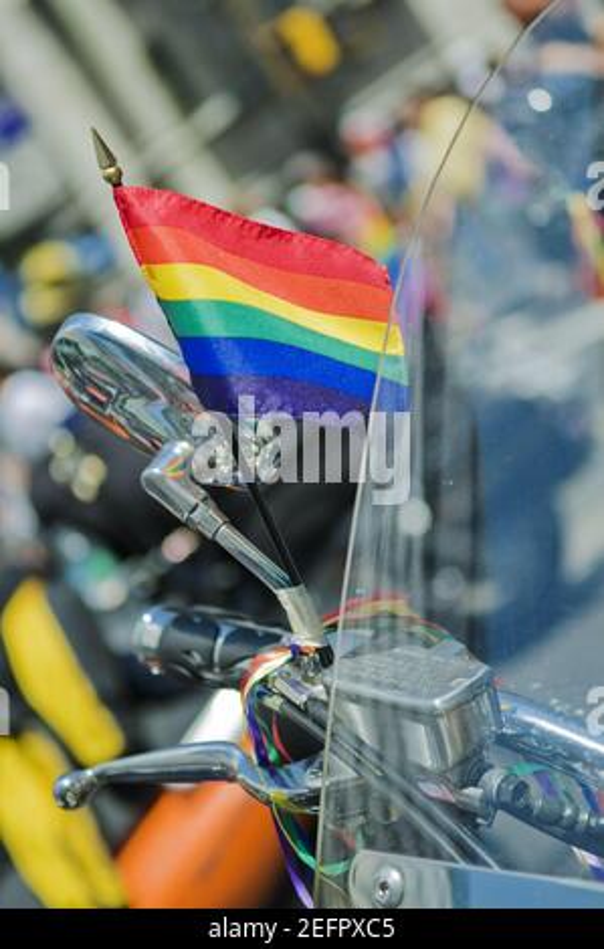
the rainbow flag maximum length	0.18 metres.
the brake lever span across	0.02 metres.
